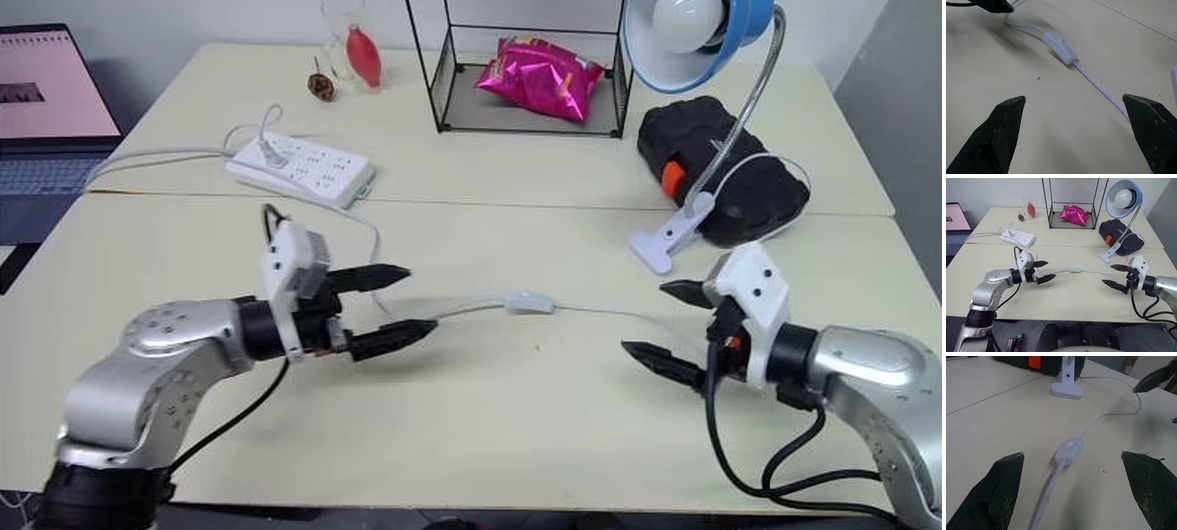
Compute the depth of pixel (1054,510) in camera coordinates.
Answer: approx. 141 mm
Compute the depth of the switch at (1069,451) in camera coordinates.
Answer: approx. 162 mm
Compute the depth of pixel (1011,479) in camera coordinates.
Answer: approx. 78 mm
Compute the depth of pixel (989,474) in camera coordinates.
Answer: approx. 67 mm
